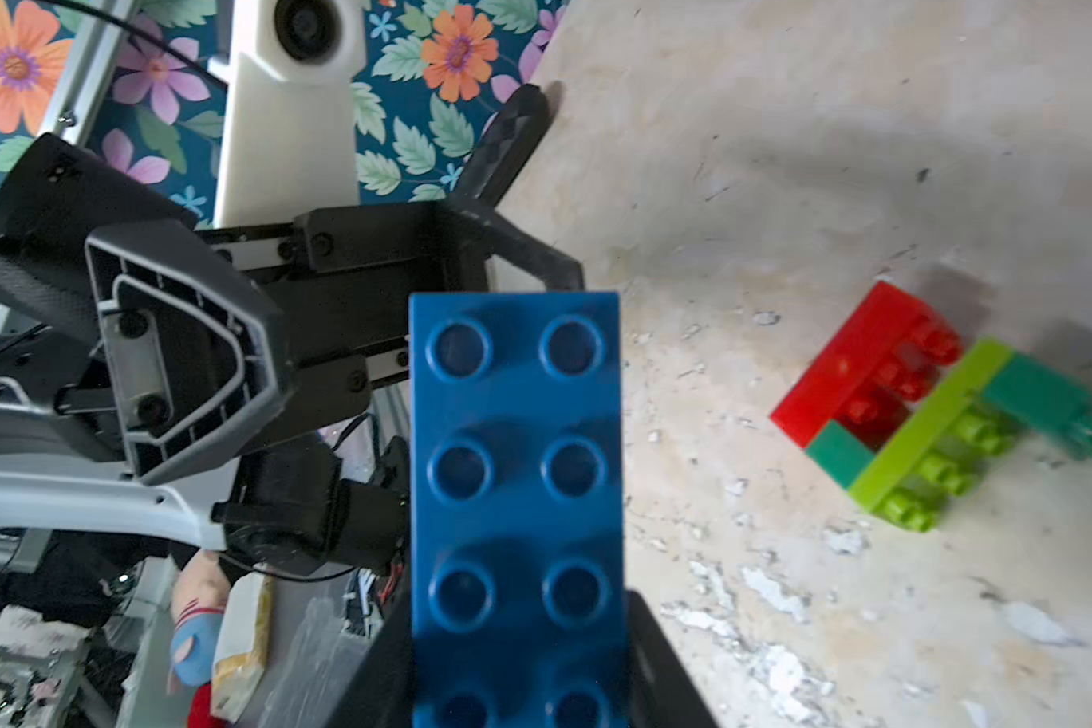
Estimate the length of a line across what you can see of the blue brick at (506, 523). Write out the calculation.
True size ≈ 3.1 cm
Endpoints: (411, 525), (622, 521)
Size in pixels = √((622 - 411)² + (525 - 521)²) = 211 px
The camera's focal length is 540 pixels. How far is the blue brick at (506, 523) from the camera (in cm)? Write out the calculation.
Depth = focal length × true size / size in pixels = 540 × 3.1 / 211 = 7.9 cm
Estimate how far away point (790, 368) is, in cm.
24.4
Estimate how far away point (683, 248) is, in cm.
32.7
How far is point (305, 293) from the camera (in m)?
0.169
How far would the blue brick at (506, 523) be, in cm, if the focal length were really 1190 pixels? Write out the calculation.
Depth = focal length × true size / size in pixels = 1190 × 3.1 / 211 = 17.5 cm
